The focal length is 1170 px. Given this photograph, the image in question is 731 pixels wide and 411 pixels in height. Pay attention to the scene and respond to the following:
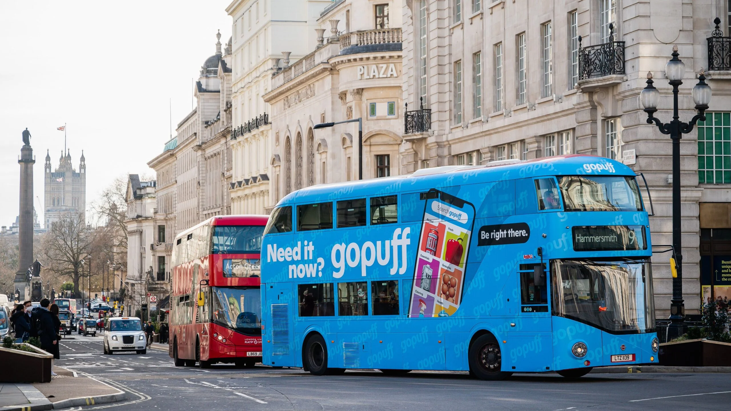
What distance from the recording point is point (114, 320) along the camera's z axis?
60250mm

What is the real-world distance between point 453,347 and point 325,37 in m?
54.4

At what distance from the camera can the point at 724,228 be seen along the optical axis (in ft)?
108

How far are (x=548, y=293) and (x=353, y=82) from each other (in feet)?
135

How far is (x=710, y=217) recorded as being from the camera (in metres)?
32.7

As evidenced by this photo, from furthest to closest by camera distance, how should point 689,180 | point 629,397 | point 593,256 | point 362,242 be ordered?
point 689,180 > point 362,242 > point 593,256 > point 629,397

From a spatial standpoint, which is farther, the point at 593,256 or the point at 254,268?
the point at 254,268

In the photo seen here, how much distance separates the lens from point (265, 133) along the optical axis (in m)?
79.1

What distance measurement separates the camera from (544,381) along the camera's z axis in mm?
22156

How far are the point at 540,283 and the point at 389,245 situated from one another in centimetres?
436

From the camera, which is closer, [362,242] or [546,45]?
[362,242]

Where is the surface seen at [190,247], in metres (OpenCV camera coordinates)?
(-5.41, 1.30, 36.12)

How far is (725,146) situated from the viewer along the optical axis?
3266 centimetres

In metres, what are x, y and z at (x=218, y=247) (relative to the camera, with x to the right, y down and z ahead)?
(-4.09, 1.17, 32.44)

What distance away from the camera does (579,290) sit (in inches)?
822

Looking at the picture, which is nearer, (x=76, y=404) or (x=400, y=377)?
(x=76, y=404)

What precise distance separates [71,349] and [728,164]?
43.8 meters

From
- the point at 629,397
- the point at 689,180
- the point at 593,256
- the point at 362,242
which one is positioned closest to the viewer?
the point at 629,397

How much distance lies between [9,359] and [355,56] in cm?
4009

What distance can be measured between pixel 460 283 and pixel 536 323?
2258 millimetres

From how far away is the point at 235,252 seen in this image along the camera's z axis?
107 ft

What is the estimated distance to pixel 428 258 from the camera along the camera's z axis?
23.6m

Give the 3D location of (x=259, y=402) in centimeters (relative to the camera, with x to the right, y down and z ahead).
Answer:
(-163, 304, 1803)
